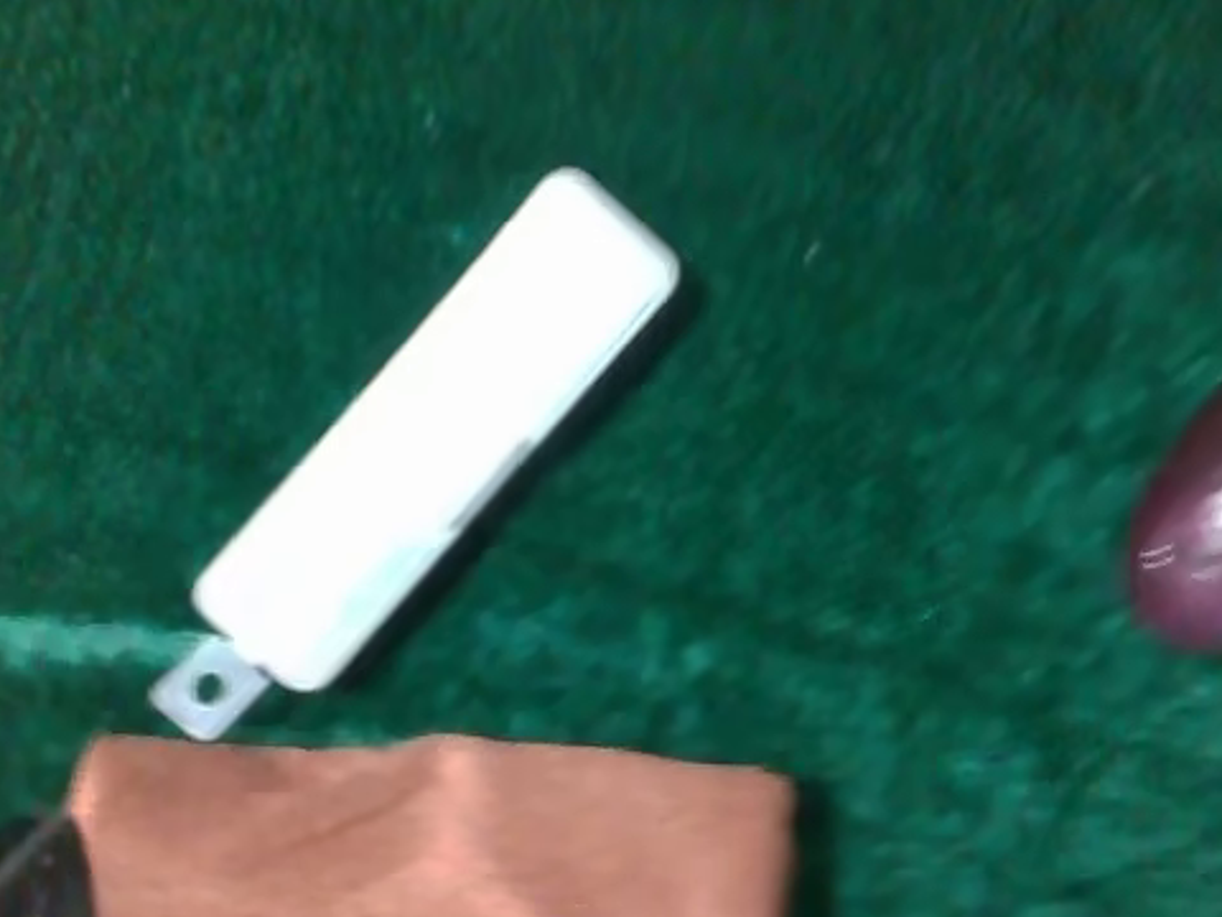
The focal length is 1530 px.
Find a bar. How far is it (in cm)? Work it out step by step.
Pixel: (439, 434)
Endpoints: (183, 727), (630, 211)
Size in the image = sqrt((630 - 183)**2 + (727 - 211)**2) = 683 px
Real size ~ 14.9 cm
Distance from the camera = focal length * real size / size in the image = 1530 * 14.9 / 683 = 33.4 cm
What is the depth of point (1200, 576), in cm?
31.1
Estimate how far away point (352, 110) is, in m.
0.341
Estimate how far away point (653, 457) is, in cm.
34.7
